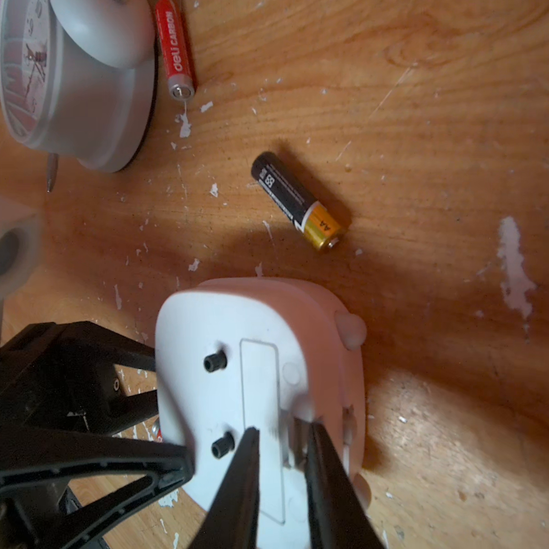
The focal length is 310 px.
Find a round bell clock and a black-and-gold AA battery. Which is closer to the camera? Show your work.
Round bell clock: pixel (70, 81), depth: about 16.5 cm
Black-and-gold AA battery: pixel (296, 201), depth: about 12.3 cm
Compare the depths: 12.3 < 16.5
Answer: black-and-gold AA battery
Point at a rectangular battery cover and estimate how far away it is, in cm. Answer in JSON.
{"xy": [259, 379], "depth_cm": 10.3}
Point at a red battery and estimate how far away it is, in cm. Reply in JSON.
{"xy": [176, 46], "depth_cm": 16.6}
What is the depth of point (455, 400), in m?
0.105
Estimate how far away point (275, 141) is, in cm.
14.3
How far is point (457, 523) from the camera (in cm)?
10.7
